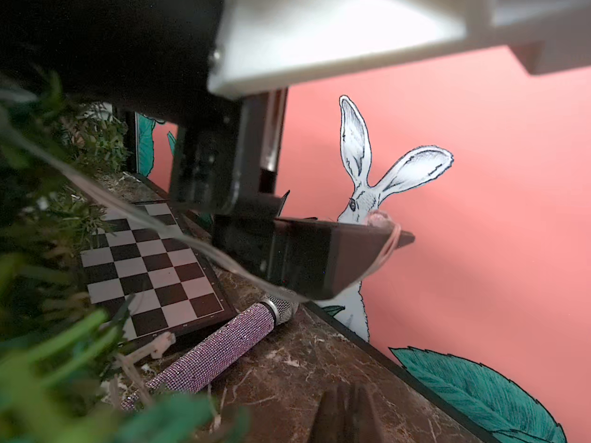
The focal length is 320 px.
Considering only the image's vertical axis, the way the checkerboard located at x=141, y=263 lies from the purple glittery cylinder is up.
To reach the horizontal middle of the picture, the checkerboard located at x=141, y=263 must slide right.
